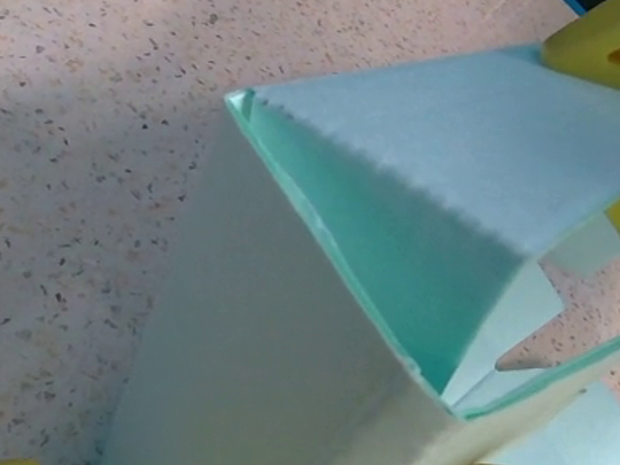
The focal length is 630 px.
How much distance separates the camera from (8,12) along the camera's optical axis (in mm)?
193

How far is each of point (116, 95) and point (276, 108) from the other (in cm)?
14.4

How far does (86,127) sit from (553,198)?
15.4 cm

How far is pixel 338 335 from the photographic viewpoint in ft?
0.21

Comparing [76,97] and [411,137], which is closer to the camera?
[411,137]

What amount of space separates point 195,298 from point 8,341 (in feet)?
0.26

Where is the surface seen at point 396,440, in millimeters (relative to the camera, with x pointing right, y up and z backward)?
(8, -20, -61)

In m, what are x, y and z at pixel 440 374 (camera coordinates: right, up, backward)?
(0.013, -0.014, -0.063)

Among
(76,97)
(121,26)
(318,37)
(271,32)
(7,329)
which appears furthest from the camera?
(318,37)

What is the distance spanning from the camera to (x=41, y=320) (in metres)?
0.15

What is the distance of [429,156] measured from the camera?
0.07 m

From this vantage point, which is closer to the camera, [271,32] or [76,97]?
[76,97]

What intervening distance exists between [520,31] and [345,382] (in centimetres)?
44.4

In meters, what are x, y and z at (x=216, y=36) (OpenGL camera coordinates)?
(-0.037, 0.078, -0.250)

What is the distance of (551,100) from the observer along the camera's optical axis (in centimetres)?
9.7

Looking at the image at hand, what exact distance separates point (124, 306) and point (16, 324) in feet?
0.09

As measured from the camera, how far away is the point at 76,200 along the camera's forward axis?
6.71 inches

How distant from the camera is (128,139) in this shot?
194 mm

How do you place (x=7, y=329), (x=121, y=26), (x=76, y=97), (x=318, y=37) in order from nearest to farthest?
(x=7, y=329) < (x=76, y=97) < (x=121, y=26) < (x=318, y=37)

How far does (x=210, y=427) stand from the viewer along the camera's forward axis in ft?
0.28

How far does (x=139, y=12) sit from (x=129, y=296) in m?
0.12

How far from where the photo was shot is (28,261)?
152 millimetres

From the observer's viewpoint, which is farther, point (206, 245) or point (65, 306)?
point (65, 306)
